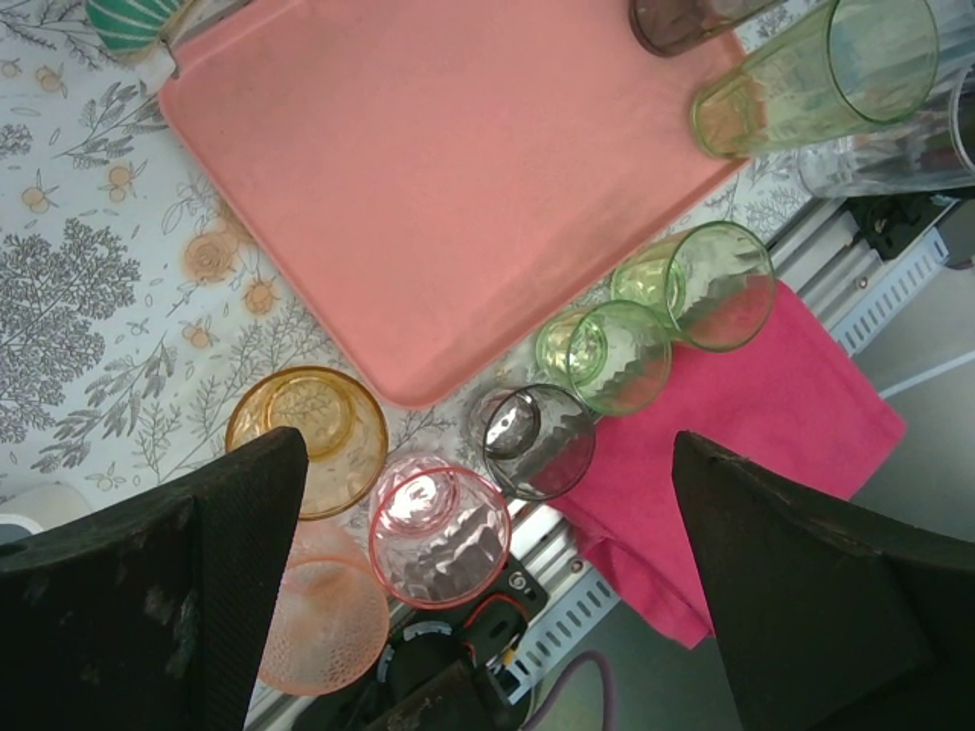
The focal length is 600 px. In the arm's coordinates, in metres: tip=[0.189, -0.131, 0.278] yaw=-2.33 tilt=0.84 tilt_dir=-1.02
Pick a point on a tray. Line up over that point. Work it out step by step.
Tray: pixel (442, 166)
Where the gripper would land: (382, 368)
Offset right in the image ≈ 0.042 m
Offset up in the image ≈ 0.137 m
Image right, in the arm's axes = (cos(yaw), sin(yaw)) = (cos(-2.33), sin(-2.33)) = (-0.688, -0.725)
Image up, in the arm's axes = (-sin(yaw), cos(yaw)) = (0.725, -0.688)
Move = offset right × image right + offset up × image up = 0.042 × (-0.688, -0.725) + 0.137 × (0.725, -0.688) = (0.070, -0.125) m
Goal = tip + move = (0.189, -0.131) + (0.070, -0.125) = (0.259, -0.256) m
Distance to move = √(0.070² + (-0.125)²) = 0.143 m
Lined up to begin with (within 0.02 m)? 0.143 ≥ 0.02, so no
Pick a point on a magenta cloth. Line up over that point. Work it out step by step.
Magenta cloth: pixel (786, 402)
Where the gripper would land: (382, 368)
Offset right in the image ≈ 0.306 m
Offset up in the image ≈ -0.032 m
Image right, in the arm's axes = (cos(yaw), sin(yaw)) = (cos(-2.33), sin(-2.33)) = (-0.688, -0.725)
Image up, in the arm's axes = (-sin(yaw), cos(yaw)) = (0.725, -0.688)
Move = offset right × image right + offset up × image up = 0.306 × (-0.688, -0.725) + (-0.032) × (0.725, -0.688) = (-0.234, -0.200) m
Goal = tip + move = (0.189, -0.131) + (-0.234, -0.200) = (-0.045, -0.331) m
Distance to move = √((-0.234)² + (-0.200)²) = 0.308 m
Lined up to begin with (within 0.02 m)? 0.308 ≥ 0.02, so no
